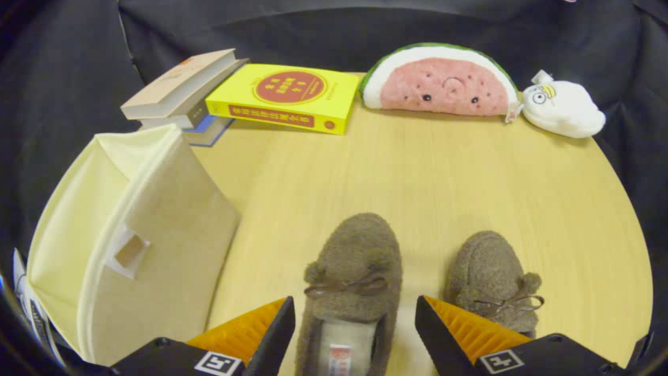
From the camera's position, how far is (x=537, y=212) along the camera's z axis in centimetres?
28.8

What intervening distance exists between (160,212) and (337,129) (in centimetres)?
32.1

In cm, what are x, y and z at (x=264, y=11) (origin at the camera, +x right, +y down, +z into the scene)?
(-22.5, -59.2, 55.8)

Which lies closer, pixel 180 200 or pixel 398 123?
pixel 180 200

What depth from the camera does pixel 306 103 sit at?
42.2cm

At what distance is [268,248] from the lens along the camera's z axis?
28.2cm

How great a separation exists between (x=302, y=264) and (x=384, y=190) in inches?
6.11

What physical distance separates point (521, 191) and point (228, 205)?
40.9 centimetres

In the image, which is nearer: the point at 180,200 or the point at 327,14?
the point at 180,200

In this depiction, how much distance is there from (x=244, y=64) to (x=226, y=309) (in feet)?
1.993

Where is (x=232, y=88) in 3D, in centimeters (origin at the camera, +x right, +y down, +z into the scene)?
(-20.3, -22.0, 44.0)

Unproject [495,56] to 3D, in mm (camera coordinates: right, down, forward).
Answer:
(465, -452, 550)

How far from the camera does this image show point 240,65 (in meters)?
0.534

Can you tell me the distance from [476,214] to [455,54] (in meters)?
0.327

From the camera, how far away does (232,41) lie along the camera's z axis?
64.3cm

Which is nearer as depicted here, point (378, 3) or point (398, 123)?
point (398, 123)

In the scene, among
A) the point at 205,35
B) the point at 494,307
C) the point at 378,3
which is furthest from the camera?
the point at 205,35

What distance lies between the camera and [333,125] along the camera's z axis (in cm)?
41.7

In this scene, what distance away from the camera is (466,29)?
1.670 ft

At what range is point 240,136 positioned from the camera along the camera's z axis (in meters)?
0.444

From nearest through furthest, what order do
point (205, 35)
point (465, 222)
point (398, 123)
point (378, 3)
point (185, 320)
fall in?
point (185, 320) → point (465, 222) → point (398, 123) → point (378, 3) → point (205, 35)

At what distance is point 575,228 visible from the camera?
25.5cm

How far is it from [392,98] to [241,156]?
0.941ft
